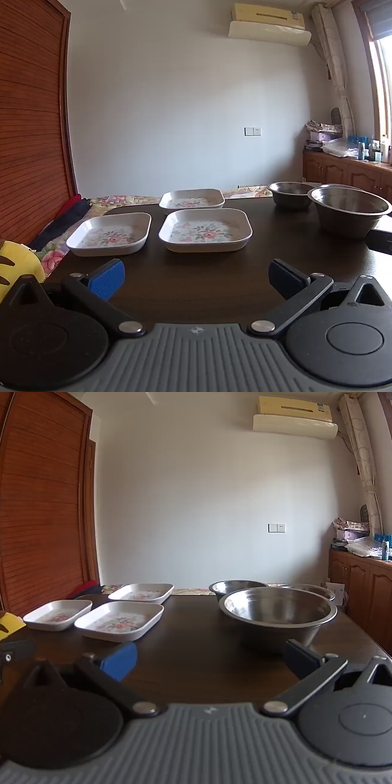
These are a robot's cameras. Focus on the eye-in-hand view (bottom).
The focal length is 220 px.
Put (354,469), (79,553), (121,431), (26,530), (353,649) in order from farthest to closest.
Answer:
(121,431) → (354,469) → (79,553) → (26,530) → (353,649)

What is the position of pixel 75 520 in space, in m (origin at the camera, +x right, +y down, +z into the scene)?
(-0.739, -0.411, 1.180)

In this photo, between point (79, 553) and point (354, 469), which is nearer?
point (79, 553)

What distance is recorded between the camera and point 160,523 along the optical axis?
230.3 centimetres

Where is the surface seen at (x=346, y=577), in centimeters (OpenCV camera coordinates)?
(139.4, -9.9, 173.2)

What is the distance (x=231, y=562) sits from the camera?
229.0 centimetres

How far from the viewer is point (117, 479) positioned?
7.386 feet

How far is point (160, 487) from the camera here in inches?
87.06

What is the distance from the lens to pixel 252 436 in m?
1.93

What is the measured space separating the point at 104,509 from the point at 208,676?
254.6 cm

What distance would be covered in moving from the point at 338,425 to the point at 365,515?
111.0 centimetres

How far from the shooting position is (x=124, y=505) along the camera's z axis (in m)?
2.31

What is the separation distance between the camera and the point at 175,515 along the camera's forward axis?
226.0 centimetres

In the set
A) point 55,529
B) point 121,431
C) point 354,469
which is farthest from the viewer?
point 121,431

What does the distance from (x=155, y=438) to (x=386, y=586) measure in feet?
8.61

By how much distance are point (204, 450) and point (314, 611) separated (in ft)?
7.36

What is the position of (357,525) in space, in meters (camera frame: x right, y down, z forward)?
(1.559, -0.620, 1.698)

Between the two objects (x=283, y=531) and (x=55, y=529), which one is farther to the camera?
(x=283, y=531)

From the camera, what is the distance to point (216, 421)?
76.52 inches

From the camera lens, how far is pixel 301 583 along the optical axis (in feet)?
7.29

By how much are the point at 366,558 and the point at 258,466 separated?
1394mm

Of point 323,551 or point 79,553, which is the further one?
point 323,551

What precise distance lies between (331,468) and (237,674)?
253.8 cm
